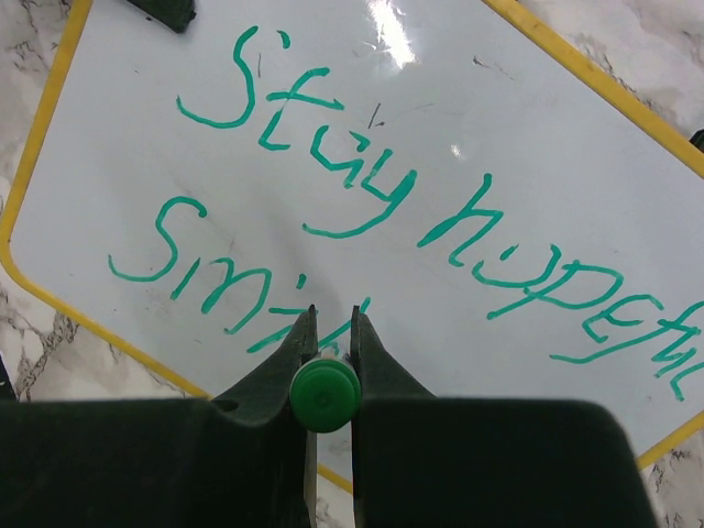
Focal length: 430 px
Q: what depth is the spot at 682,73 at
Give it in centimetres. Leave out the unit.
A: 26.1
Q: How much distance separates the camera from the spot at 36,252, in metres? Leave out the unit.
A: 0.194
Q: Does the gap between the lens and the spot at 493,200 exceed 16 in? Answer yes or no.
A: No.
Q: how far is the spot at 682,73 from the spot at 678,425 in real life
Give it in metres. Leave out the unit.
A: 0.209
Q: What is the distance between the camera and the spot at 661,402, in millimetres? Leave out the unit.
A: 188
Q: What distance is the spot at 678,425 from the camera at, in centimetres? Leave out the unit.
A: 19.2
